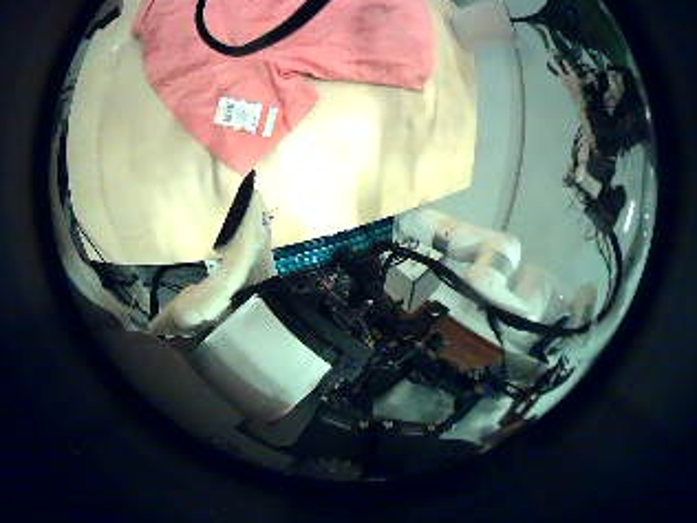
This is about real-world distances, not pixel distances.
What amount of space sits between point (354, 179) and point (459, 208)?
3.664 ft

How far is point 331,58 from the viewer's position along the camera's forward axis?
11.2 centimetres

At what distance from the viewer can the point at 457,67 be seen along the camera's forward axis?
19.5 centimetres

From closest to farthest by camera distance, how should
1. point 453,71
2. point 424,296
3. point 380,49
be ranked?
point 380,49
point 453,71
point 424,296

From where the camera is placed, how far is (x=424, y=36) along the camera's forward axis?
0.110 meters

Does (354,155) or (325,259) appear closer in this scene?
(354,155)

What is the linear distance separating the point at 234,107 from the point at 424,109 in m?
0.388

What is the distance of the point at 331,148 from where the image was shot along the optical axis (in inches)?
8.59

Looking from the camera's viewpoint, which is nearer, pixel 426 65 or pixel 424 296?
pixel 426 65

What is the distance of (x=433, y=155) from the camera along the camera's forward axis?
0.339 metres

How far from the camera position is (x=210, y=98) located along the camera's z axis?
9.7 centimetres

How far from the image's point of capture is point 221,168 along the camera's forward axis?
0.168m

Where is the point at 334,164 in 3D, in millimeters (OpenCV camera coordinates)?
(-25, -152, 237)

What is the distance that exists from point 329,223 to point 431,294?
148.8 centimetres

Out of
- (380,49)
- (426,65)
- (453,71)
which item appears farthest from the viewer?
(453,71)

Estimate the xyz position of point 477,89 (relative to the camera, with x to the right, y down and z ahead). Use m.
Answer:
(0.803, -0.865, 0.434)

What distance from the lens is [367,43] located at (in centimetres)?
10.7

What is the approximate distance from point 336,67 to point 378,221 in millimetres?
363

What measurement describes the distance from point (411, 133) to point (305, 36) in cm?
28.5

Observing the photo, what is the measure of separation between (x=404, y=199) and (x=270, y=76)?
0.368m

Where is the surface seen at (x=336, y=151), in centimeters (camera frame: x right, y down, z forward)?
(-2.1, -16.9, 22.4)

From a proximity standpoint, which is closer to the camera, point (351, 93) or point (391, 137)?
point (351, 93)

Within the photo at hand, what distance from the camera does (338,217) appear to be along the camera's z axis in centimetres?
30.7
